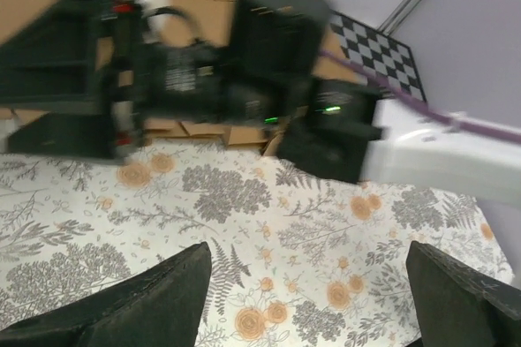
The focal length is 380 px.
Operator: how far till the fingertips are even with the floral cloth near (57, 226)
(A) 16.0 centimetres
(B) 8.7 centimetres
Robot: (A) 16.0 centimetres
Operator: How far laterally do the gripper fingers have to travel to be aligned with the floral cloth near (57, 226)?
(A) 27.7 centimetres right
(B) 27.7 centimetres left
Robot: (B) 27.7 centimetres left
